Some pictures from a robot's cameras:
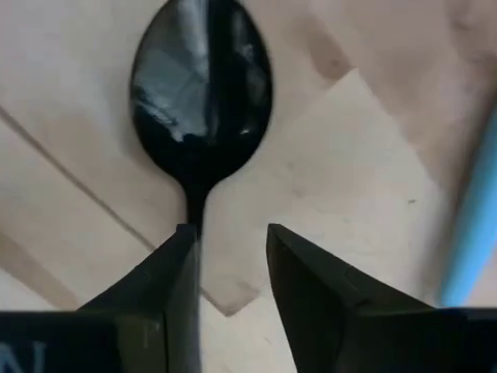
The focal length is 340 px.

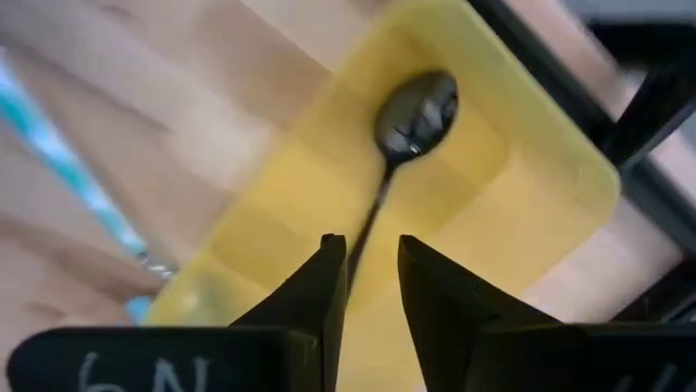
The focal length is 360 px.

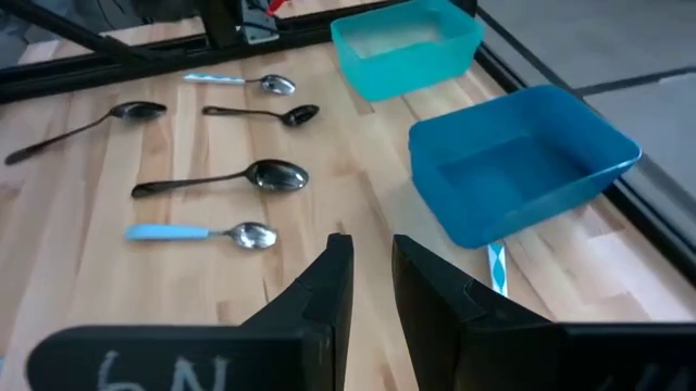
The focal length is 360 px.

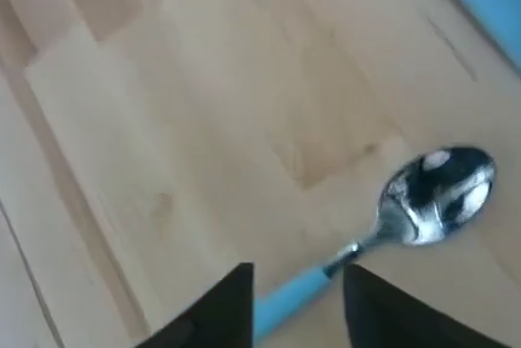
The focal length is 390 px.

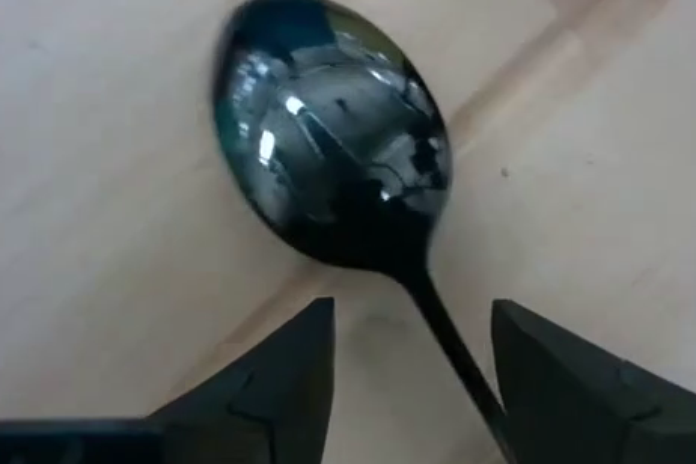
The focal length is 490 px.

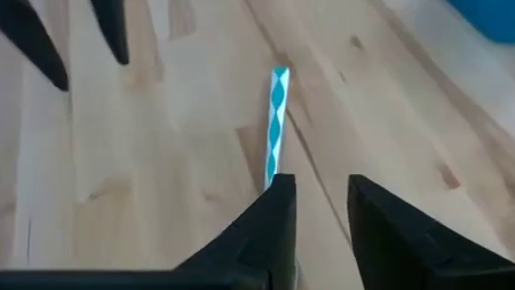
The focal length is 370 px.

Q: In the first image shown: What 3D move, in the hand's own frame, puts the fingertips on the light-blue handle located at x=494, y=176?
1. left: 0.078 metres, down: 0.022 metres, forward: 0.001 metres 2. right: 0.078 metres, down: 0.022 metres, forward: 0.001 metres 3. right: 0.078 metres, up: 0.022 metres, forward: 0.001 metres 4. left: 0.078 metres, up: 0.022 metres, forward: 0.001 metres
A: 3
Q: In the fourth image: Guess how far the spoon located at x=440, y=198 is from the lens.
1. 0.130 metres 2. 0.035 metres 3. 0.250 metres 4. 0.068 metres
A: 1
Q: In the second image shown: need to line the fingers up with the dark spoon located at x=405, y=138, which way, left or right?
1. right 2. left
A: 1
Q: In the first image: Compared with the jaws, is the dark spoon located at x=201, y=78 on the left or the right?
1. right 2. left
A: 2
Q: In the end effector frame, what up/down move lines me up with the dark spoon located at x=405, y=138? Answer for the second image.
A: Up: 0.018 metres.
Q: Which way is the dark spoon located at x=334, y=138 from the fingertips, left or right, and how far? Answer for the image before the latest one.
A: Left: 0.017 metres.
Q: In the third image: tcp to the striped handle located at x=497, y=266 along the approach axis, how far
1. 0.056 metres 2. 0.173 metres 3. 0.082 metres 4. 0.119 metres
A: 2
